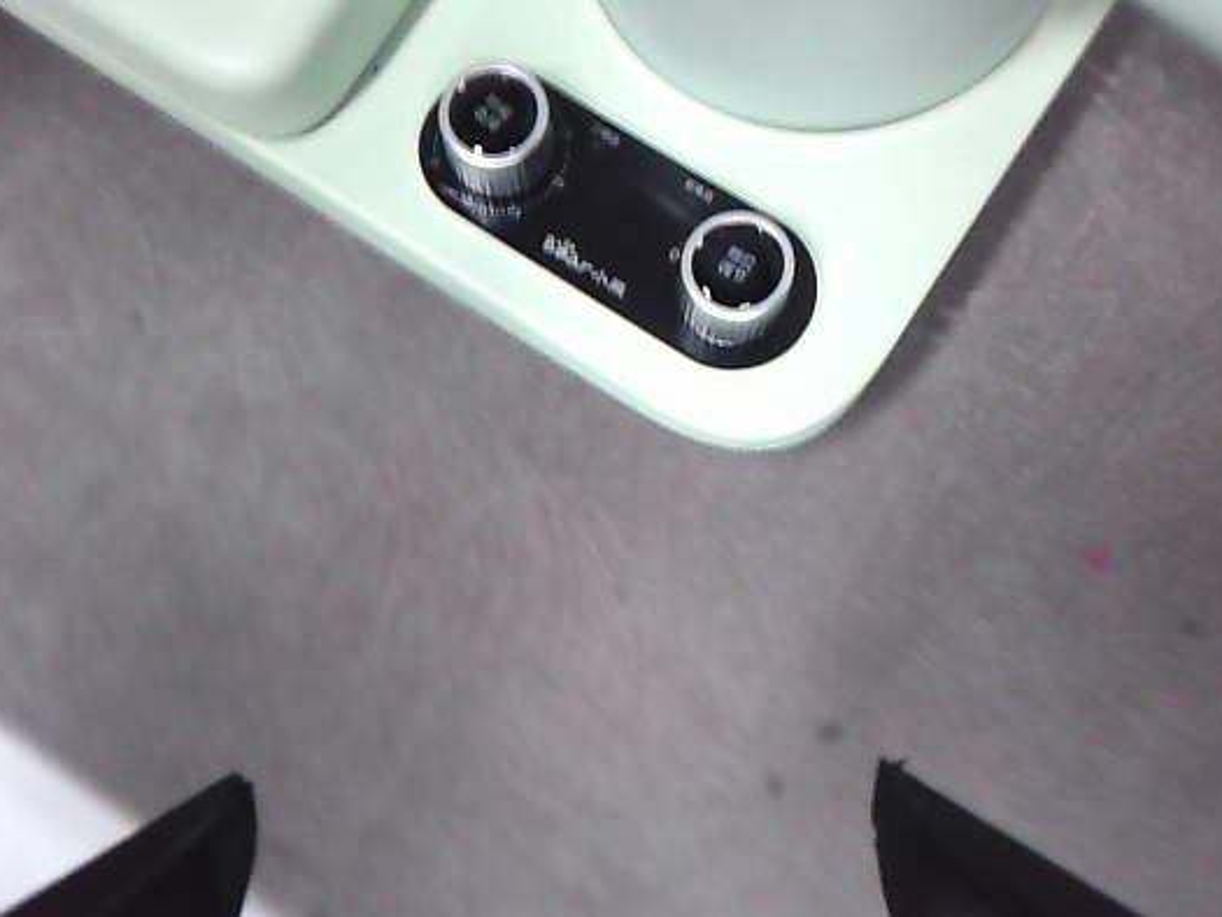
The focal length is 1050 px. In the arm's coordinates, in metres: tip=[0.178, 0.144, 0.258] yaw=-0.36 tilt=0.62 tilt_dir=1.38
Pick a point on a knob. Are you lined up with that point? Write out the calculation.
Knob: pixel (494, 105)
Where the gripper would land if lowered vertically: (646, 809)
Offset right in the image ~ -0.039 m
Offset up in the image ~ 0.201 m
Image right, in the arm's axes = (cos(yaw), sin(yaw)) = (cos(-0.36), sin(-0.36)) = (0.936, -0.352)
Image up, in the arm's axes = (-sin(yaw), cos(yaw)) = (0.352, 0.936)
Move = offset right * image right + offset up * image up = -0.039 * (0.936, -0.352) + 0.201 * (0.352, 0.936) = (0.034, 0.202) m
New position = tip + move = (0.178, 0.144) + (0.034, 0.202) = (0.212, 0.346) m
Distance to move = sqrt(0.034**2 + 0.202**2) = 0.205 m
Lined up (within 0.02 m)? 0.205 >= 0.02, so no
